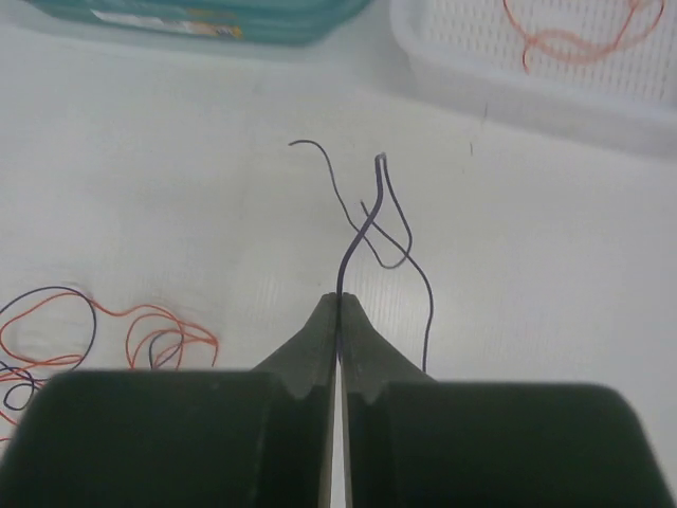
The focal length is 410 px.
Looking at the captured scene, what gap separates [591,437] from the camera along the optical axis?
0.101 ft

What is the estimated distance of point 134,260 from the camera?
384 millimetres

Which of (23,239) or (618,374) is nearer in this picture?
(23,239)

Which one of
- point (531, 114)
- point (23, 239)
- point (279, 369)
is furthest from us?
point (531, 114)

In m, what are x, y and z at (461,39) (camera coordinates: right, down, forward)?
(0.124, -0.223, 0.415)

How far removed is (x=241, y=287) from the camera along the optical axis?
1.282 ft

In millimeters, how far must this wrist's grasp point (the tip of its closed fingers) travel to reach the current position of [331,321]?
32

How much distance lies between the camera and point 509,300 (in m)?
0.411

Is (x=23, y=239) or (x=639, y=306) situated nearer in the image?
(x=23, y=239)

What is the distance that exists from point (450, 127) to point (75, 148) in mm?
363

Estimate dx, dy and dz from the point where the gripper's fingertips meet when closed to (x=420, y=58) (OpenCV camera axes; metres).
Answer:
(0.063, -0.171, 0.164)

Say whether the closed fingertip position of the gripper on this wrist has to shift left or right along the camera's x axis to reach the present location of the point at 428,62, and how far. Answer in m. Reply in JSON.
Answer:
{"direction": "right", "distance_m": 0.069}

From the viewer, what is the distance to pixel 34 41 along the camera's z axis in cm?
38.8

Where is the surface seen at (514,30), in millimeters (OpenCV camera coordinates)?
(180, -236, 421)

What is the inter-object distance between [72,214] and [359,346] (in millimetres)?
386

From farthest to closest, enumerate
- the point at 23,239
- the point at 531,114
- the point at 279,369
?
the point at 531,114 → the point at 23,239 → the point at 279,369

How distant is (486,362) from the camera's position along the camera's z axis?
15.95 inches

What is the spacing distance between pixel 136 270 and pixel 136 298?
0.087ft

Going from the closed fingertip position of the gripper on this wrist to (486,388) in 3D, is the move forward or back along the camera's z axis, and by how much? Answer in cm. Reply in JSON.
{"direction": "back", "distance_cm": 11.6}

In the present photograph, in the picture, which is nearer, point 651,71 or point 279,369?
point 279,369

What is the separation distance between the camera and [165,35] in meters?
0.389

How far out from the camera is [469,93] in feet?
1.346

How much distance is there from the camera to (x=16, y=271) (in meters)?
0.375

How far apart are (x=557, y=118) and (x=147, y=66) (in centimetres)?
40.7

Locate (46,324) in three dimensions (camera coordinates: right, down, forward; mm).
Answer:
(-270, 59, 375)

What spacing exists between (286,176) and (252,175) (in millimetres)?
32

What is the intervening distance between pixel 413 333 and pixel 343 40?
0.299 metres
